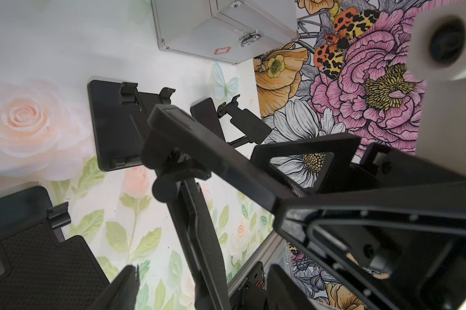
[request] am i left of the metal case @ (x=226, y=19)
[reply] Yes.
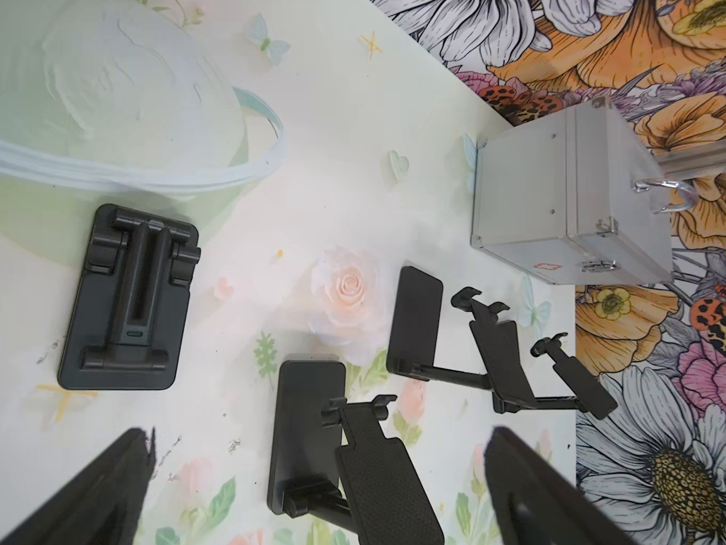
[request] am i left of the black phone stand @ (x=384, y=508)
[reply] Yes.
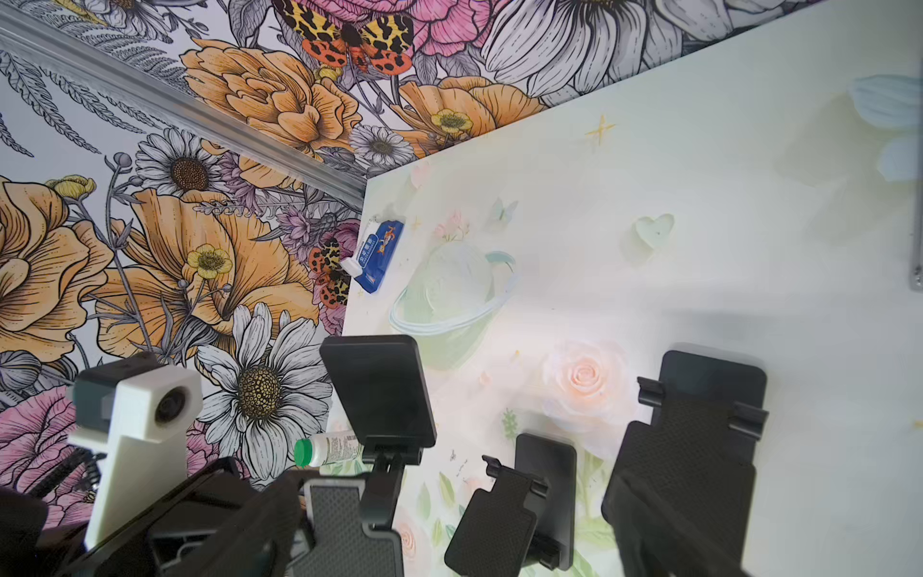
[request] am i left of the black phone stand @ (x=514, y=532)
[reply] Yes.
